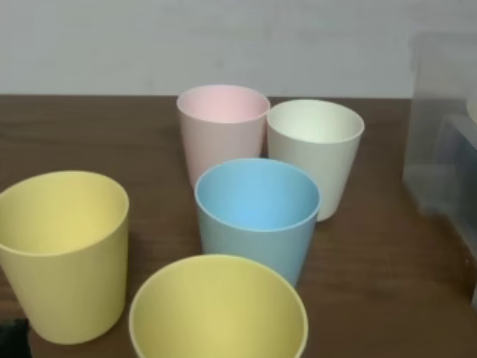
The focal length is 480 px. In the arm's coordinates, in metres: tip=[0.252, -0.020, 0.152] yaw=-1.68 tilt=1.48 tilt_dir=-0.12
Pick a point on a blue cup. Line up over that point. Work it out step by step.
Blue cup: at (257, 197)
Spot straight below the gripper: below the picture
Gap right in the picture ≈ 0.012 m
Gap up in the picture ≈ 0.203 m
Picture right, in the arm's axes = (cos(yaw), sin(yaw)) = (cos(-1.68), sin(-1.68)) = (-0.109, -0.994)
Picture up, in the arm's axes = (-sin(yaw), cos(yaw)) = (0.994, -0.109)
Move = gap right × picture right + gap up × picture up = 0.012 × (-0.109, -0.994) + 0.203 × (0.994, -0.109) = (0.200, -0.034) m
Goal = tip + move = (0.252, -0.020) + (0.200, -0.034) = (0.452, -0.054) m
Length of the move = √(0.200² + (-0.034)²) = 0.203 m
Lined up before moving (within 0.02 m)? 0.203 ≥ 0.02, so no
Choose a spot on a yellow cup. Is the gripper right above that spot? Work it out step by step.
Yellow cup: at (56, 228)
Spot straight below the gripper: below the picture
Gap right in the picture ≈ -0.112 m
Gap up in the picture ≈ 0.169 m
Picture right, in the arm's axes = (cos(yaw), sin(yaw)) = (cos(-1.68), sin(-1.68)) = (-0.109, -0.994)
Picture up, in the arm's axes = (-sin(yaw), cos(yaw)) = (0.994, -0.109)
Move = gap right × picture right + gap up × picture up = -0.112 × (-0.109, -0.994) + 0.169 × (0.994, -0.109) = (0.180, 0.093) m
Goal = tip + move = (0.252, -0.020) + (0.180, 0.093) = (0.432, 0.073) m
Length of the move = √(0.180² + 0.093²) = 0.203 m
Lined up (within 0.02 m)? 0.203 ≥ 0.02, so no
